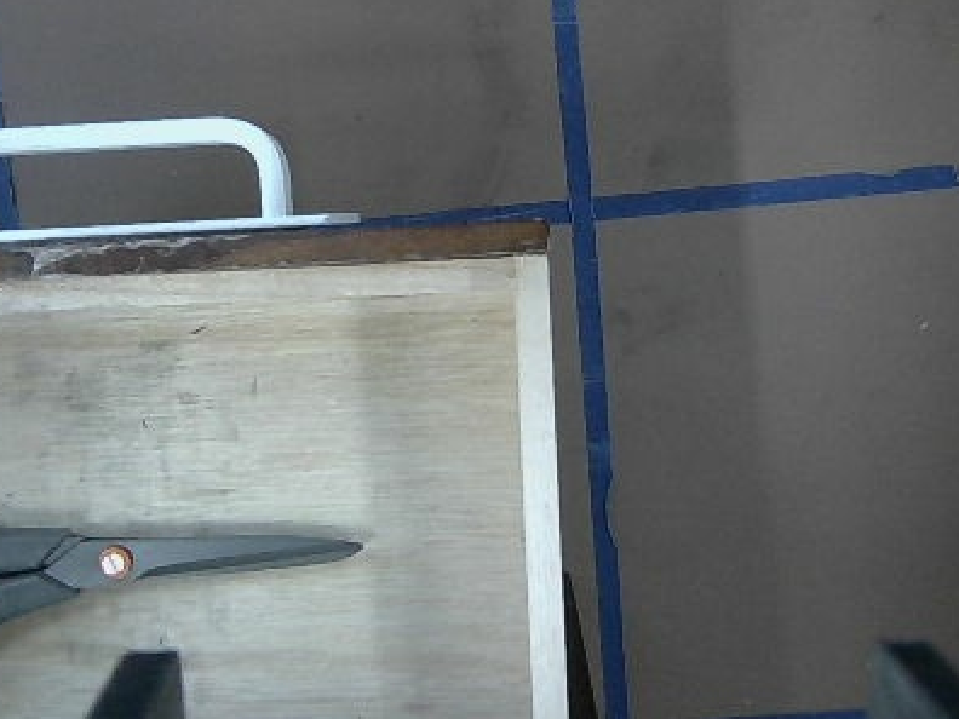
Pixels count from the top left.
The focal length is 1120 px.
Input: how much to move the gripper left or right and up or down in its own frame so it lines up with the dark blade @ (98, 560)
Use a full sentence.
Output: The in-plane displacement from the gripper axis to the dark blade @ (98, 560) amounts to 4.9 inches to the left and 2.4 inches down.
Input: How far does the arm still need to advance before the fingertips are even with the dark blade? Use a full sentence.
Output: Along the gripper's pointing direction, the dark blade lies ahead of the fingertips by 8.2 inches.
